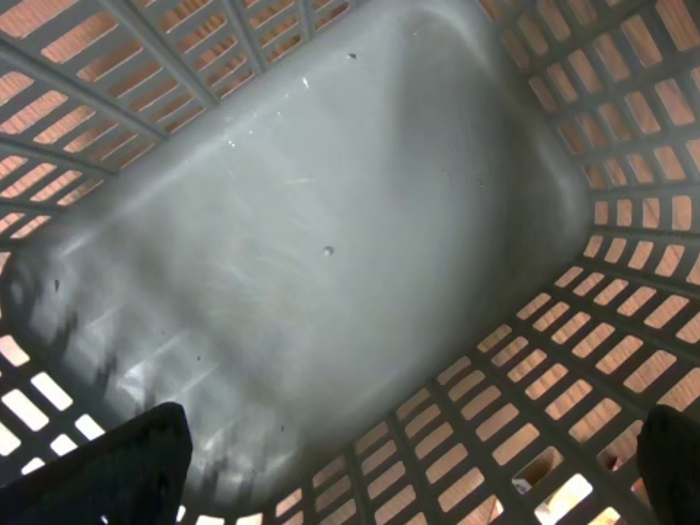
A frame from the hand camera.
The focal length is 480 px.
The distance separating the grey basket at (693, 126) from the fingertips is 0.206 metres.
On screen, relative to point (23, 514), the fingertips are higher.
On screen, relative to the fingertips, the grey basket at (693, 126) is higher.
